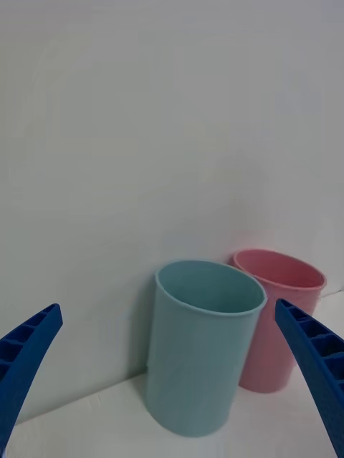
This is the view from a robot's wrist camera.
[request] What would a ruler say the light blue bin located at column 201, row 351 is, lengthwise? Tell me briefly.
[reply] 0.266 m, roughly.
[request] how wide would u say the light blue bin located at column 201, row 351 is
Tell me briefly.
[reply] Around 0.144 m, I'd say.
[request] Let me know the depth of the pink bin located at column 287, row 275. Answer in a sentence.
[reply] That's 0.584 m.
